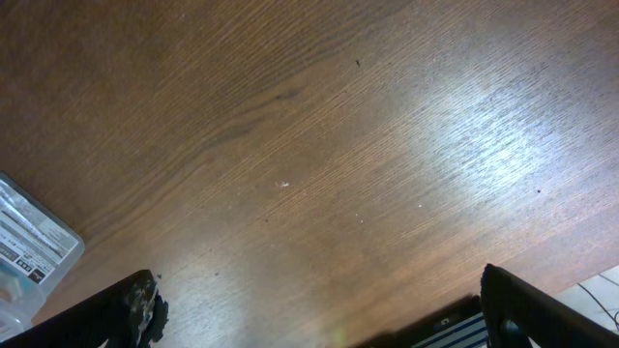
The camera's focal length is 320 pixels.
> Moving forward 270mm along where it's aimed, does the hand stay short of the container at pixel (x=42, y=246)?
No
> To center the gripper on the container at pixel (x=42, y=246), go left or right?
Left, I think.
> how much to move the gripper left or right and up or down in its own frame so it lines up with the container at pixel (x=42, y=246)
Move 228mm to the left and 96mm down.
